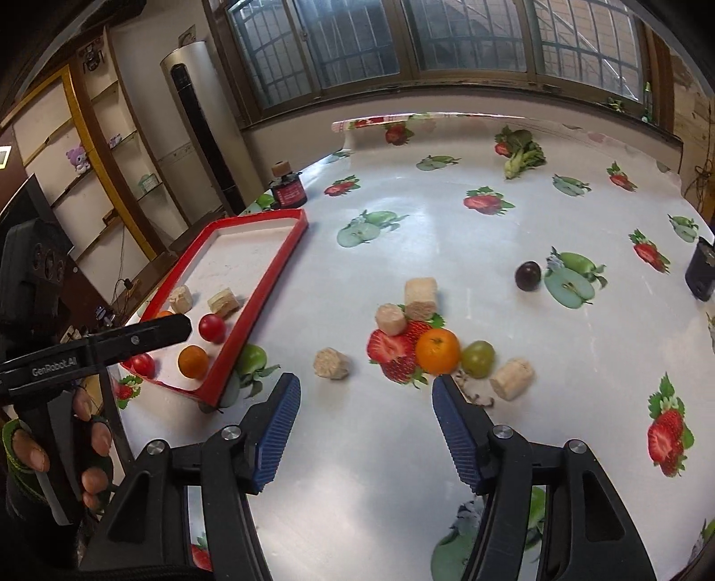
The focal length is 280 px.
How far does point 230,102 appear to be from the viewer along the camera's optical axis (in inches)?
57.10

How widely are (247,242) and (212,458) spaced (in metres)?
0.398

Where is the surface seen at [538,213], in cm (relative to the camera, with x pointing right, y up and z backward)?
(23.8, 12.9, -30.6)

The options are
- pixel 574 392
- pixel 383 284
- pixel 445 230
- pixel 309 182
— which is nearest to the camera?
pixel 574 392

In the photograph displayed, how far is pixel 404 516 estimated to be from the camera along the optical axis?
13.8cm

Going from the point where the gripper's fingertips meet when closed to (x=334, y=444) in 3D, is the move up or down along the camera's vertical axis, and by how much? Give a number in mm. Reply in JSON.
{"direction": "down", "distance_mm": 63}

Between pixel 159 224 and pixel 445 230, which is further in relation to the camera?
pixel 159 224

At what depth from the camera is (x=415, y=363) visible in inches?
8.42

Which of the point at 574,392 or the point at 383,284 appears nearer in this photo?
the point at 574,392

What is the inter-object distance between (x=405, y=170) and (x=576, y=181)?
334 millimetres

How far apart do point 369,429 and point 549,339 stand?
16.5cm

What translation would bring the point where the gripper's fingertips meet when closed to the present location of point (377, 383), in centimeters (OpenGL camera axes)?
(0.9, -2.3, -8.1)

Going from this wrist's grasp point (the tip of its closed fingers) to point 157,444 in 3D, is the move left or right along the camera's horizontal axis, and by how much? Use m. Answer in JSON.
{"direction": "left", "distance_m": 0.066}

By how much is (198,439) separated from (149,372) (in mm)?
131

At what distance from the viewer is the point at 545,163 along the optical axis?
40.4 cm

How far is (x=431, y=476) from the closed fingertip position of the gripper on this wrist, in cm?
8.9

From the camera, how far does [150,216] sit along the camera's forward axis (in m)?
1.510

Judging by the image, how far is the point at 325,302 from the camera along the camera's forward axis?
0.284m

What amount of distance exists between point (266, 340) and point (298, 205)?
11.63 inches

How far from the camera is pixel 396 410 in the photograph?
0.627 feet

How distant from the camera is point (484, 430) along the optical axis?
7.7cm

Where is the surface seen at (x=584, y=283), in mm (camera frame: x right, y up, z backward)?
(229, 25, -218)

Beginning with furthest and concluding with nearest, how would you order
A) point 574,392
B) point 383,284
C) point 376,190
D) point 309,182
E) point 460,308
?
point 309,182 → point 376,190 → point 383,284 → point 460,308 → point 574,392

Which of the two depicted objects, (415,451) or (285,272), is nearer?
(415,451)

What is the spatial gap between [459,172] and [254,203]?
39.5cm

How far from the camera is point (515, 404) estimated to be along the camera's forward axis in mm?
169

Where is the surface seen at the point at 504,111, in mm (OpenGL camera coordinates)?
(632, 884, -889)
